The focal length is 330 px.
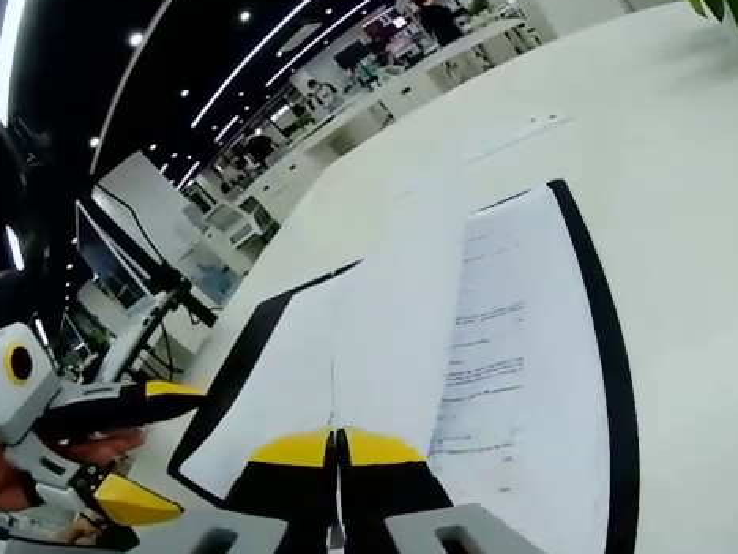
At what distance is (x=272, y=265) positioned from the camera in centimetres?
67.7

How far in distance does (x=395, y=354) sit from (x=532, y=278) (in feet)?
0.379

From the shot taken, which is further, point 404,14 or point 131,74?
point 404,14

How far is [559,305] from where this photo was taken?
0.604 feet

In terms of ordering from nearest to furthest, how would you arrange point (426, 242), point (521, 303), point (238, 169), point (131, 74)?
point (521, 303)
point (426, 242)
point (131, 74)
point (238, 169)

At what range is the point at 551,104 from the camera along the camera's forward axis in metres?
0.403

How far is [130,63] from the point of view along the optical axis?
81.86 inches

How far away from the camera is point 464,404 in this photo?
17.7 centimetres

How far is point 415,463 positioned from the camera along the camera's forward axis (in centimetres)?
8.2

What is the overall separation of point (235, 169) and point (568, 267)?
5.889m

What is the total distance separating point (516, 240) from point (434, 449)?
0.172 meters

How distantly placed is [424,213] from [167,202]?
4.769m

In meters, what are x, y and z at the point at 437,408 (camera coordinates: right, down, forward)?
(0.043, 0.078, 0.187)

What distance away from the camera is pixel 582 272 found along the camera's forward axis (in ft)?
0.635

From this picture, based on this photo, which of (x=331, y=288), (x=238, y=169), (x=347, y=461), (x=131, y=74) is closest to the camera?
(x=347, y=461)

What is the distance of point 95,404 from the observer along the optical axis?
0.559ft

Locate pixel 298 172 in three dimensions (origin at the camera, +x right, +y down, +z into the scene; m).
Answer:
(-0.563, -0.863, 2.619)

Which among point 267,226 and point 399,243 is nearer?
point 399,243

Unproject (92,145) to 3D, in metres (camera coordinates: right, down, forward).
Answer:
(-3.421, -1.728, 2.895)

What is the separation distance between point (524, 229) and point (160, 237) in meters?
4.608

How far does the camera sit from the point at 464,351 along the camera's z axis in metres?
0.208

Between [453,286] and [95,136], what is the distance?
461.2 centimetres

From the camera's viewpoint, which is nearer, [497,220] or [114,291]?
[497,220]
